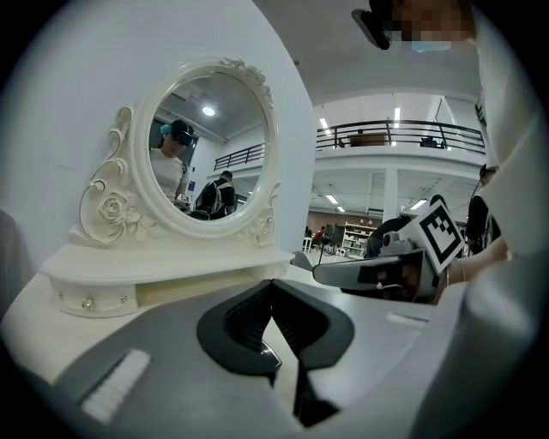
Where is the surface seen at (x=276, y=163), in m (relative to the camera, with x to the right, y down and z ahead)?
(0.021, -0.251, 0.574)

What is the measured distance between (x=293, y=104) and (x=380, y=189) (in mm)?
4029

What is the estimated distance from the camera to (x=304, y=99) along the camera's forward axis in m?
0.828

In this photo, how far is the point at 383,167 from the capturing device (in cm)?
203.5

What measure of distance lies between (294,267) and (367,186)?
12.991 ft

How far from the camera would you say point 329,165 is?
2840 mm

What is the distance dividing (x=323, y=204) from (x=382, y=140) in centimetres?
280.7

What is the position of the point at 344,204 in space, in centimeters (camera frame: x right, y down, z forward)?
(269.5, -47.8, 444.7)

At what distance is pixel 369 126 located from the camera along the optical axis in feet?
7.990

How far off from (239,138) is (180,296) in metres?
5.573

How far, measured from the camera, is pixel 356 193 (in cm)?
382.9

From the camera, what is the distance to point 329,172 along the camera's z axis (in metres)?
3.071

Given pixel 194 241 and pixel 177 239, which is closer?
pixel 177 239

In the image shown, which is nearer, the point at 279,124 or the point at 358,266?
the point at 358,266

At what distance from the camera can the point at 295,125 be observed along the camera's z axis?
718 mm

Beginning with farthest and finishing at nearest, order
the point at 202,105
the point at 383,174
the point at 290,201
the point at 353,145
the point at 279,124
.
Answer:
1. the point at 202,105
2. the point at 353,145
3. the point at 383,174
4. the point at 290,201
5. the point at 279,124

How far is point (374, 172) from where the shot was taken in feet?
7.795
